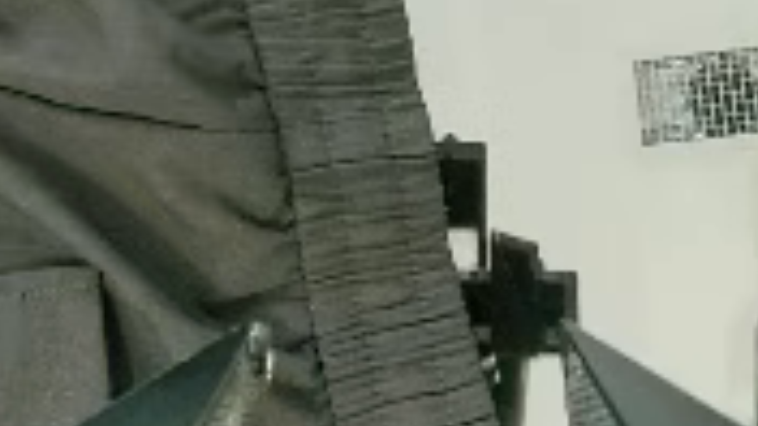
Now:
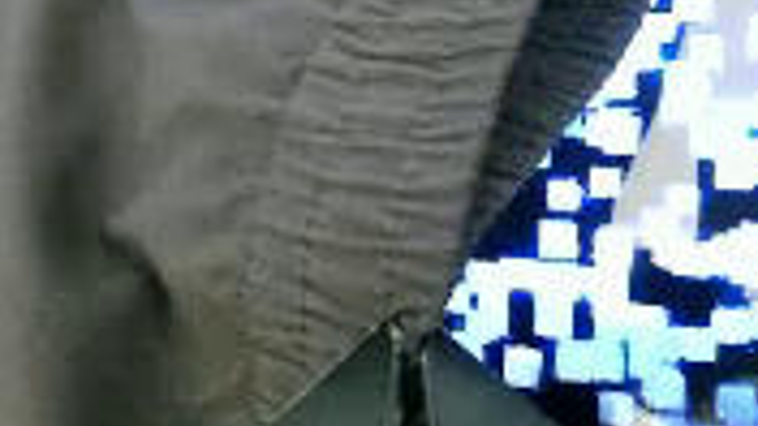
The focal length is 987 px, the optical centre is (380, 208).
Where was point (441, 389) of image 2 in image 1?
on the gripper
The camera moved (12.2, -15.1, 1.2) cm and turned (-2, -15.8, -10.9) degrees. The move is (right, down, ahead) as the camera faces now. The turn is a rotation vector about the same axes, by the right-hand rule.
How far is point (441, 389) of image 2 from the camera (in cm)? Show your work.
In image 1: it moves with the camera, so can't triangulate
Estimated depth ≈ 13.6 cm
